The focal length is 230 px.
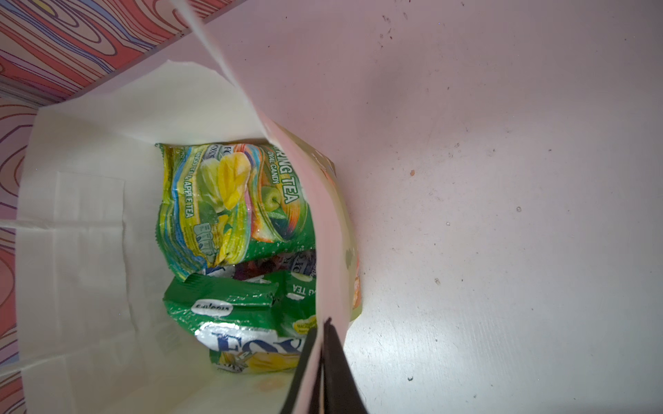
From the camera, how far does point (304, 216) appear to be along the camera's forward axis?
0.18 metres

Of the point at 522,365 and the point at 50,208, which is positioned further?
the point at 522,365

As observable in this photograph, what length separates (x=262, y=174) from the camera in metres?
0.19

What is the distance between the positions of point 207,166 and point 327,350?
0.18 meters

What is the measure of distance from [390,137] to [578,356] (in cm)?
31.7

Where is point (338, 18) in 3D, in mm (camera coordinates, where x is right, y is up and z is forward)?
(31, 292, 384)

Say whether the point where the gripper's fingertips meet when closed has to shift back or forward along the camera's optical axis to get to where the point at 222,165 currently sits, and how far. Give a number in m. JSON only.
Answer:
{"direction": "forward", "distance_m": 0.105}

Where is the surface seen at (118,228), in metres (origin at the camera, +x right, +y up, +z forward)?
(-0.177, -0.018, 0.203)

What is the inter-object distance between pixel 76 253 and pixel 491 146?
43.9 centimetres

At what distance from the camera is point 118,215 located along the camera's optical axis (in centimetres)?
20.4

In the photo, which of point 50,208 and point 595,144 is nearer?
point 50,208

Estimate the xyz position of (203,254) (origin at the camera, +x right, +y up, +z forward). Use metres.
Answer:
(-0.100, -0.038, 0.200)

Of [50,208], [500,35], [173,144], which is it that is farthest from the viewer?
[500,35]

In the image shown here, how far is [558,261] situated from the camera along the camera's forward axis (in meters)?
0.27

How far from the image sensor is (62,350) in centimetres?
16.0

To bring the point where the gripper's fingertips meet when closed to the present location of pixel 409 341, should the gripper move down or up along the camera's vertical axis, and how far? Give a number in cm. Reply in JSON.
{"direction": "down", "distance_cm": 11.5}

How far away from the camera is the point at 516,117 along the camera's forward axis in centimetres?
29.2

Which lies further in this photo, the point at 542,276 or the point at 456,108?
the point at 456,108

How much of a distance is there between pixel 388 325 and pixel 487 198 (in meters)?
0.20

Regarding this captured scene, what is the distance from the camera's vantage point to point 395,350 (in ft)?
1.02

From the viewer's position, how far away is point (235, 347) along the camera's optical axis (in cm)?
18.3

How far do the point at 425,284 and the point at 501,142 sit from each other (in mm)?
195

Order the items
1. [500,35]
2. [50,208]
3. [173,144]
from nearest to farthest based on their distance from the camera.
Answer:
[50,208], [173,144], [500,35]

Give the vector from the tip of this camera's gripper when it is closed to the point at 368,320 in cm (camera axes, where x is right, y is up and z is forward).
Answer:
(6.7, -9.8, 23.0)

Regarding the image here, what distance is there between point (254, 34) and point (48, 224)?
1.379ft

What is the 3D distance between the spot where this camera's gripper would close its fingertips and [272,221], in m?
0.10

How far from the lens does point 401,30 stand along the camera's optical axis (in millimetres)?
349
